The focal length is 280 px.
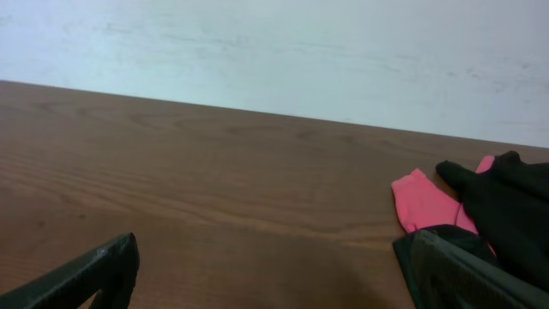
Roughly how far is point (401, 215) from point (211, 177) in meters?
0.26

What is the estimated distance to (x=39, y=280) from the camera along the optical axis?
6.3 cm

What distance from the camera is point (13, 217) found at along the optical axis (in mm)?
312

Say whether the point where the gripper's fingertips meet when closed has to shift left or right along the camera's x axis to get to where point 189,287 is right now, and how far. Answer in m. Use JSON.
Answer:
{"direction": "left", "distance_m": 0.078}

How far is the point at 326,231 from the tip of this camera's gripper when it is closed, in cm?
25.6

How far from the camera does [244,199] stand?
1.219 ft

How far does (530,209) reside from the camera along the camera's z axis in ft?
1.13

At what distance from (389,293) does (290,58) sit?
0.44m

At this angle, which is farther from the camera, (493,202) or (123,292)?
(493,202)

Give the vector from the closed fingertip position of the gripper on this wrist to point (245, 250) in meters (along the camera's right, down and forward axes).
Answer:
(-0.028, 0.070, 0.207)

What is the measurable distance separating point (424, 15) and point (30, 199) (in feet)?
2.16

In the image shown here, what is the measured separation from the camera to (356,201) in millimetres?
387

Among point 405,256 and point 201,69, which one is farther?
point 201,69

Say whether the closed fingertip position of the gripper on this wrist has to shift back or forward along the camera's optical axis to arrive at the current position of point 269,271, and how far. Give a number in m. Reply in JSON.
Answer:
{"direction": "forward", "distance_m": 0.186}

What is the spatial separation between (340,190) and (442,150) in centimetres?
27.2

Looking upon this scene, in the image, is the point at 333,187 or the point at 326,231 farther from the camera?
the point at 333,187

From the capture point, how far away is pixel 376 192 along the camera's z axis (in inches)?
16.06

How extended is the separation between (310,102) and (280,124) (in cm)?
8.4

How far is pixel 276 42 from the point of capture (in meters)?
0.54

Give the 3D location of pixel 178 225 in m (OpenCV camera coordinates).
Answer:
(-0.109, 0.084, 0.324)

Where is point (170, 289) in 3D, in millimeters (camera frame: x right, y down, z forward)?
(-94, 126, 257)

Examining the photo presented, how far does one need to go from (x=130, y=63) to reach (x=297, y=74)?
362 mm

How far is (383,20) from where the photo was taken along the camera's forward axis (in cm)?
50.1

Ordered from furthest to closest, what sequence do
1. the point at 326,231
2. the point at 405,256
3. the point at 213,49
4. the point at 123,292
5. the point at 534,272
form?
the point at 213,49, the point at 326,231, the point at 405,256, the point at 534,272, the point at 123,292

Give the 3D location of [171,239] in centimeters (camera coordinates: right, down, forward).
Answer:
(-11.1, 9.5, 30.5)

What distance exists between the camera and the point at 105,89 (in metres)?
0.64

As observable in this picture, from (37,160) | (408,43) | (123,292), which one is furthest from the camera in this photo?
(408,43)
